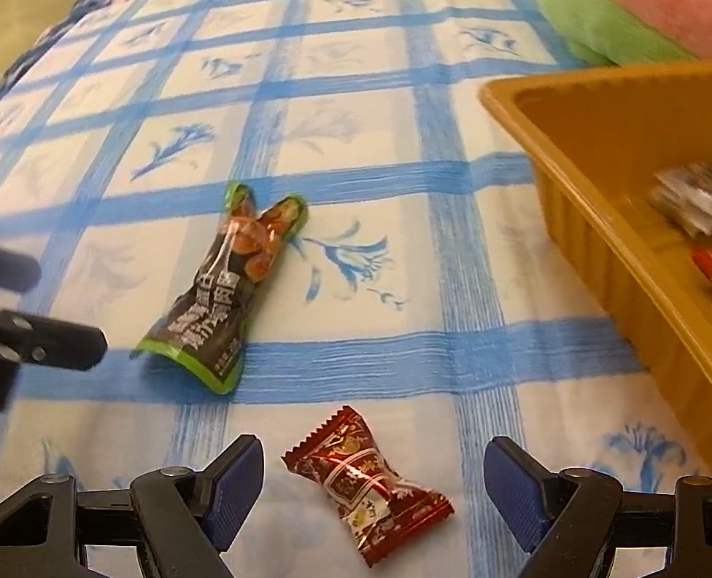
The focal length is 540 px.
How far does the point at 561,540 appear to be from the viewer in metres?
0.07

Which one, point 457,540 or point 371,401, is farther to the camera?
point 371,401

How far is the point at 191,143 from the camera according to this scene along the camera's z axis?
0.34 metres

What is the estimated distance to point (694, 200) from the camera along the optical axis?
0.23 meters

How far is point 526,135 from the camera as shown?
19.0 cm

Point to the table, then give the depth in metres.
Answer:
(374, 162), 0.303 metres

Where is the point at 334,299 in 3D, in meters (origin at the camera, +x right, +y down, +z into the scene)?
(-0.009, 0.004, 0.240)

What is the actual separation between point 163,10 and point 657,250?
1.902ft

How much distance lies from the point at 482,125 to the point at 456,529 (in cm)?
23.6

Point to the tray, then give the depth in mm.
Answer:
(593, 219), 160 mm

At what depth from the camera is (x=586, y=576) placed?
0.195ft

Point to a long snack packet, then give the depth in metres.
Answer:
(222, 292), 0.226 metres

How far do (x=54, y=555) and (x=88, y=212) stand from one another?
0.949ft

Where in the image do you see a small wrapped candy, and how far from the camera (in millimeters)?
[366, 485], 165 millimeters

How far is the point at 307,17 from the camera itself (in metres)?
0.47

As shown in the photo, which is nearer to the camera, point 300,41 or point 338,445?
point 338,445

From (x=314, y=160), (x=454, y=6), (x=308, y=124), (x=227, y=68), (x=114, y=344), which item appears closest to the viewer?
(x=114, y=344)

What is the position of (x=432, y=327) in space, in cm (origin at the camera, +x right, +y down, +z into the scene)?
(3.1, 1.6, 22.3)

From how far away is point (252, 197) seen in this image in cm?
27.4

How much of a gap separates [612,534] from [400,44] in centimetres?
41.0

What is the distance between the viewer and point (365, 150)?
0.31m
